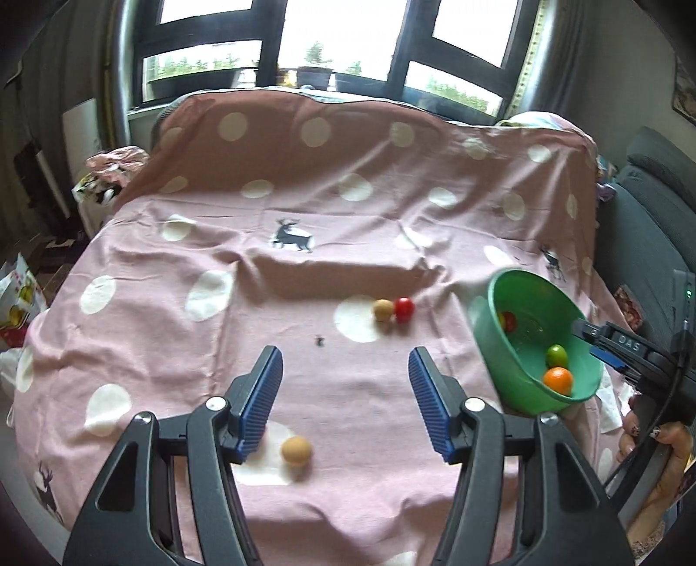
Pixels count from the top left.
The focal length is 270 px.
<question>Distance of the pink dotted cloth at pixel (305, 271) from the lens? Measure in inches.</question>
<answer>12.7</answer>
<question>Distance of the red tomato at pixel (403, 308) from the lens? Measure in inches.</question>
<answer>12.3</answer>
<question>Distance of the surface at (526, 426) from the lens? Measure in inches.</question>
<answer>2.5</answer>
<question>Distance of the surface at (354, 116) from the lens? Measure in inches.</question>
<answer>20.1</answer>
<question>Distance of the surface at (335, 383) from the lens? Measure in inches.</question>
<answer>10.0</answer>
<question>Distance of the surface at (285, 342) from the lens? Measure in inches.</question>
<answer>10.9</answer>
